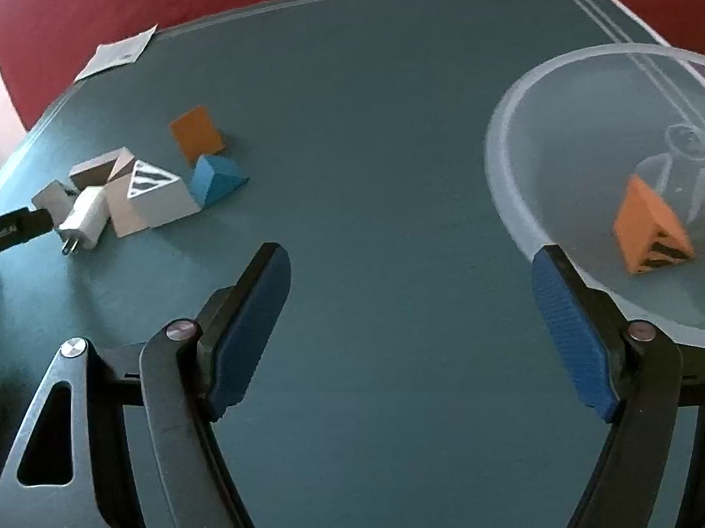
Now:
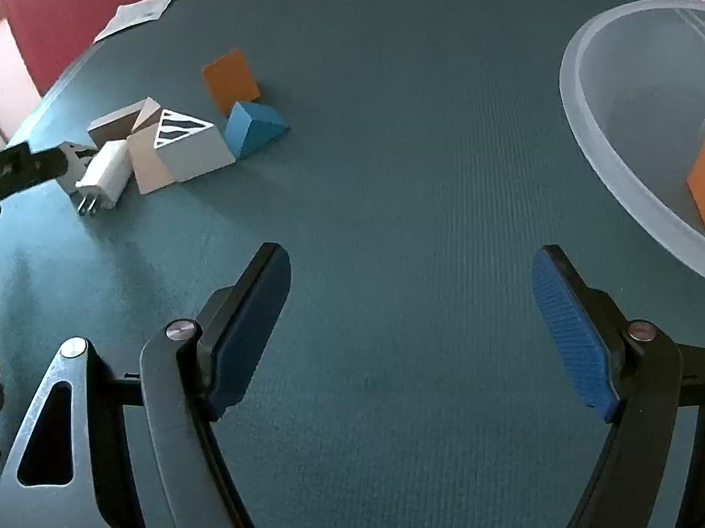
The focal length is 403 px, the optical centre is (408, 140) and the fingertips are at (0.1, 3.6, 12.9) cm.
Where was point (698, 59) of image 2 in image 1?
[642, 103]
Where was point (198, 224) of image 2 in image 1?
[168, 265]
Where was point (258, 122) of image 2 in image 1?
[220, 175]
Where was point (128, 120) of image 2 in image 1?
[105, 169]
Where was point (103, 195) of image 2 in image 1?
[84, 237]
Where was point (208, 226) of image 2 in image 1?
[177, 267]
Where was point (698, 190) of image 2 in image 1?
[622, 236]
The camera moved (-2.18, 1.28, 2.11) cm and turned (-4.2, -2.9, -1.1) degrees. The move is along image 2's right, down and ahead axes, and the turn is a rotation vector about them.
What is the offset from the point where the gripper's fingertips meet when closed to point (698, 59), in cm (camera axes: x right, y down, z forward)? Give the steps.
Match in image 1: (642, 103)
Lens distortion: too large to triangulate
Estimated depth ≈ 22.0 cm
Right of the camera ≈ 19.9 cm
Down from the camera ≈ -5.6 cm
Offset = (right, down, depth) - fingertips = (19.9, -5.6, 22.0) - (0.1, 3.6, 12.9) = (19.8, -9.2, 9.1) cm
Between the fingers? no
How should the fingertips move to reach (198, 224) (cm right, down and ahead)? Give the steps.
Match in image 1: (168, 265)
Lens distortion: too large to triangulate
Estimated depth ≈ 19.1 cm
Right of the camera ≈ -11.2 cm
Down from the camera ≈ 4.5 cm
Offset = (right, down, depth) - fingertips = (-11.2, 4.5, 19.1) - (0.1, 3.6, 12.9) = (-11.3, 0.9, 6.2) cm
Between the fingers? no
